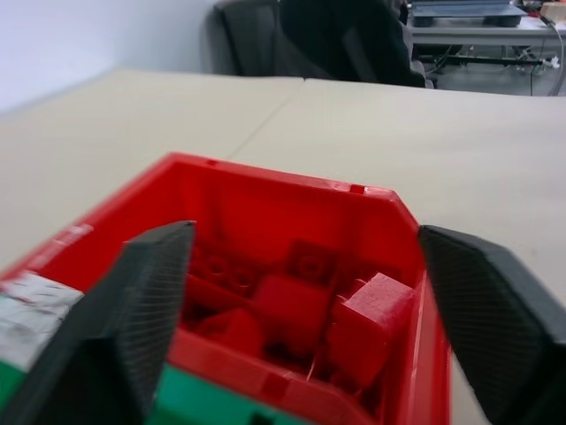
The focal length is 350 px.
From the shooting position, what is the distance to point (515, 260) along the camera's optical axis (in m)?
0.07

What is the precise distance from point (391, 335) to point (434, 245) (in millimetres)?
71

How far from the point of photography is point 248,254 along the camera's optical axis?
0.779 ft

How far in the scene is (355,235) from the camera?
20.1 centimetres

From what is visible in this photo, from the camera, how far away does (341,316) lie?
16.2cm

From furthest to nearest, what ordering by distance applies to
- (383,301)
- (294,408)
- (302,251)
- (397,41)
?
(397,41) > (302,251) > (383,301) > (294,408)

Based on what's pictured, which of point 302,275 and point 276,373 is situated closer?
point 276,373

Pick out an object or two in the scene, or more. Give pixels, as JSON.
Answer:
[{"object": "dark chair", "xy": [309, 40]}]

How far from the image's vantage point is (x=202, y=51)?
2.895 feet

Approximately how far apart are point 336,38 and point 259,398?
3.089 ft

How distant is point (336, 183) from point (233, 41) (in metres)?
0.90

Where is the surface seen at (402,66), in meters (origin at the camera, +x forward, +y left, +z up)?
(0.846, -0.292, 0.357)

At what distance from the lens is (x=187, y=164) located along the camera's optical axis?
0.745ft

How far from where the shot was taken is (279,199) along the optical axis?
21.2 cm

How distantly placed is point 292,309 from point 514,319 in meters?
0.13

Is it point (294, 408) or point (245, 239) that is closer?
point (294, 408)

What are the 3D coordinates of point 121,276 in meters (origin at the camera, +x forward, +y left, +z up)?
(0.068, 0.031, -0.012)

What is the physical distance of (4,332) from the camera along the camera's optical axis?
0.13m
